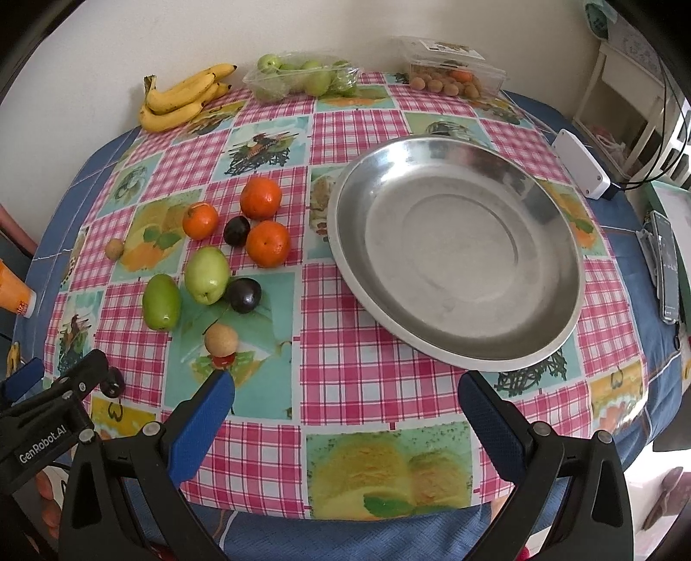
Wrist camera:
The point at <438, 151> lies at roughly 9 inches from the camera.
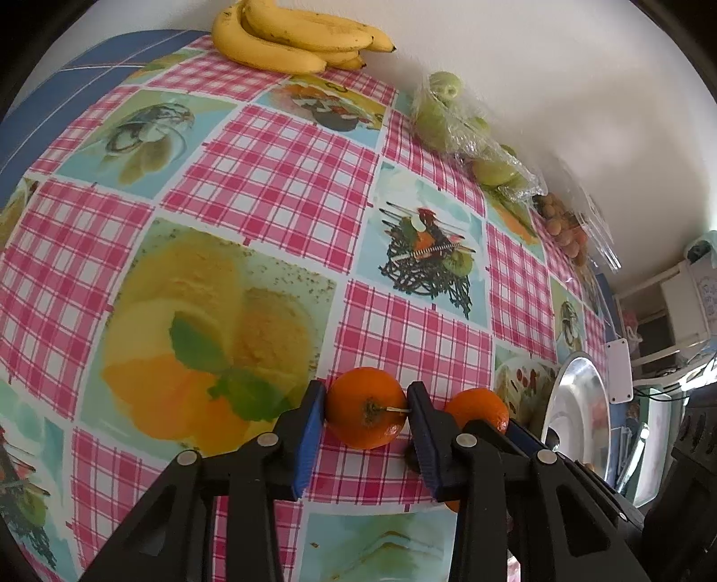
The point at <385, 242> lies at roughly 7 inches from the camera.
